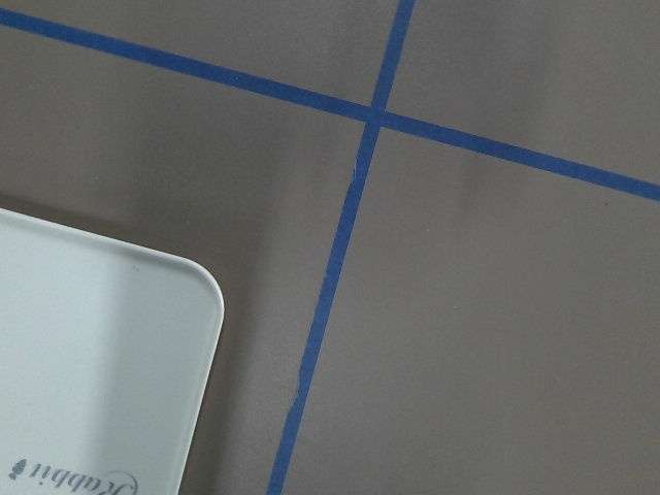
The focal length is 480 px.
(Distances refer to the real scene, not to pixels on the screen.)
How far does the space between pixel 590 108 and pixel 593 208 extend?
0.214 feet

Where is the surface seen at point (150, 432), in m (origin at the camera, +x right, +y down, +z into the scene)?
(-0.122, 0.127, 0.322)

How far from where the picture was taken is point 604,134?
311 millimetres

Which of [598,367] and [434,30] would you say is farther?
[598,367]

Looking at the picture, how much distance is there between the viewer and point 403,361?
0.325 metres

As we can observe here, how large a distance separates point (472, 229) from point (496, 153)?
0.052 meters

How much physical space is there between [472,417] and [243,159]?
234 millimetres

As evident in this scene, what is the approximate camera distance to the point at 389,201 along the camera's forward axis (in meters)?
0.314

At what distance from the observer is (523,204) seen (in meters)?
0.315

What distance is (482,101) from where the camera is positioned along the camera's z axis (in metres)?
0.308

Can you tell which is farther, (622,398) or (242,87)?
(622,398)

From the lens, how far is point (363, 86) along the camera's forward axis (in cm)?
30.6

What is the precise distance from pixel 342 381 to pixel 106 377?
158mm

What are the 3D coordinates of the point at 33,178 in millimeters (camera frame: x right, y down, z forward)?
(-193, -44, 309)

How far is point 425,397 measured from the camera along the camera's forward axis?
32.7 cm

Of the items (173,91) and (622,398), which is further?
(622,398)

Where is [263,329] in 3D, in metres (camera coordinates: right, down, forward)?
(-0.045, 0.056, 0.320)

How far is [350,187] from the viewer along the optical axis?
31.2 centimetres

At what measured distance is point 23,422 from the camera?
12.62 inches

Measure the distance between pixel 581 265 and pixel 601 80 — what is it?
0.397ft

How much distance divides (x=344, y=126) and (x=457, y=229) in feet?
0.330
